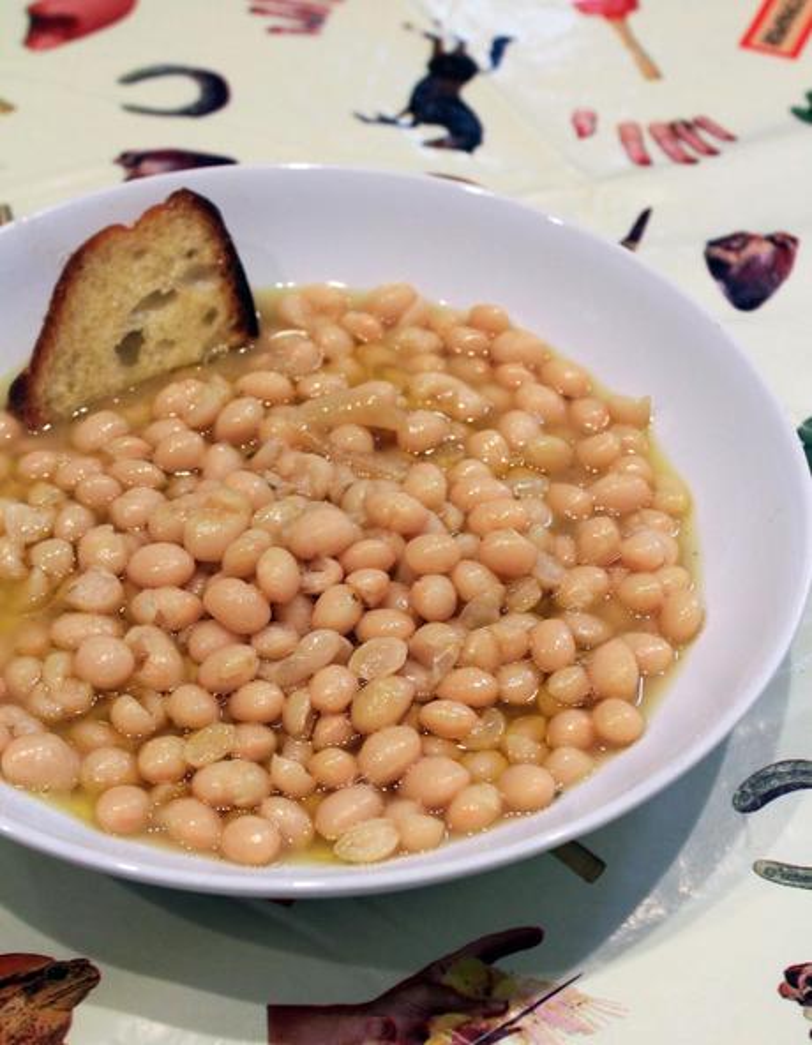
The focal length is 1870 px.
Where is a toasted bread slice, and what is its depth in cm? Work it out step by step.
Pixel: (136, 309)
Edges: (11, 410), (228, 235)
Size in the image = √((228 - 11)² + (410 - 235)²) = 279 px
Physical size ≈ 7.0 cm
Distance from the camera = focal length × physical size / size in the image = 1870 × 7.0 / 279 = 46.9 cm
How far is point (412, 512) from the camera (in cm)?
42.8
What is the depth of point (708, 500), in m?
0.446
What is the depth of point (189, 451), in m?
0.451
